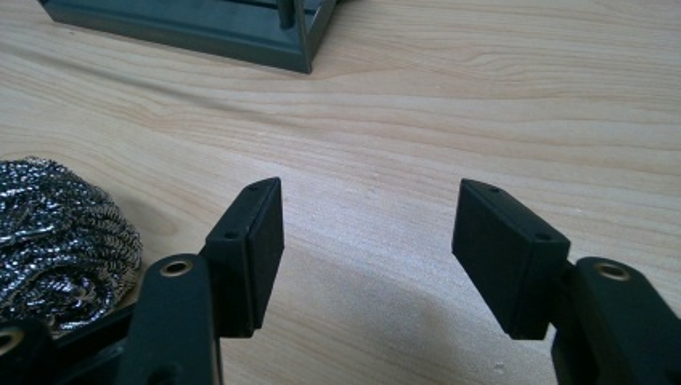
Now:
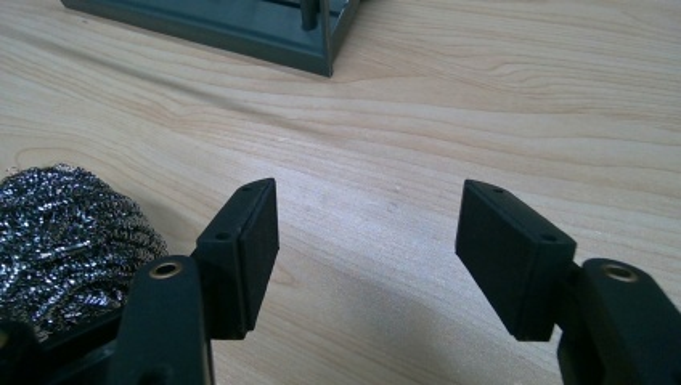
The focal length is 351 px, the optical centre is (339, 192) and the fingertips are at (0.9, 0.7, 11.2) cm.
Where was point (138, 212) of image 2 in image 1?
[110, 202]
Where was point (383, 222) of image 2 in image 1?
[360, 208]
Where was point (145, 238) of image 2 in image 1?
[115, 226]
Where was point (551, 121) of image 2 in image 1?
[528, 105]
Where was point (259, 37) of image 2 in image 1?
[239, 38]
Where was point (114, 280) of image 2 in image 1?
[79, 266]
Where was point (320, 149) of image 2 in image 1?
[298, 142]
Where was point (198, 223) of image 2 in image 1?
[175, 217]
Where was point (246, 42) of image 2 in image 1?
[226, 44]
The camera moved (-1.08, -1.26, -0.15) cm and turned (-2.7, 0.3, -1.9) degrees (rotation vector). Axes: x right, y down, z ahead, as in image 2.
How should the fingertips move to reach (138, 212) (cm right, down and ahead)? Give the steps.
Same point in image 1: (110, 202)
Lens distortion: small
Corrected for the turn = (110, 202) rotated by (2.7, -0.3, 1.9) degrees = (107, 178)
Parallax in y = 178 - 212 = -34 px
Pixels from centre = 178 - 192 = -14 px
Depth = (focal length × move down - pixels from centre × move ahead) / parallax = (351 × (-1.26) - (-14) × (-0.15)) / (-34) = (-442.26 - 2.1) / (-34) = -444.36 / (-34) = 13.1 cm
Right of the camera = (x - centre x) × depth / focal length = (138 - 339) × 13.1 / 351 = -7.5 cm
Down from the camera = (y - centre y) × depth / focal length = (212 - 192) × 13.1 / 351 = 0.7 cm
From the fingertips = (right, down, depth) - fingertips = (-7.5, 0.7, 13.1) - (0.9, 0.7, 11.2) = (-8.4, 0.0, 1.9) cm
Would closing now pinch that exact spot? no
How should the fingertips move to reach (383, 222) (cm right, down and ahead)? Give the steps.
Same point in image 1: (360, 208)
Lens distortion: small
Corrected for the turn = (360, 208) rotated by (2.7, -0.3, 1.9) degrees = (358, 192)
Parallax in y = 192 - 222 = -30 px
Pixels from centre = 192 - 192 = 0 px
Depth = (focal length × move down - pixels from centre × move ahead) / parallax = (351 × (-1.26) - 0 × (-0.15)) / (-30) = (-442.26 - 0) / (-30) = -442.26 / (-30) = 14.7 cm
Right of the camera = (x - centre x) × depth / focal length = (383 - 339) × 14.7 / 351 = 1.8 cm
Down from the camera = (y - centre y) × depth / focal length = (222 - 192) × 14.7 / 351 = 1.3 cm
From the fingertips = (right, down, depth) - fingertips = (1.8, 1.3, 14.7) - (0.9, 0.7, 11.2) = (0.9, 0.6, 3.5) cm
Would closing now pinch that exact spot? no
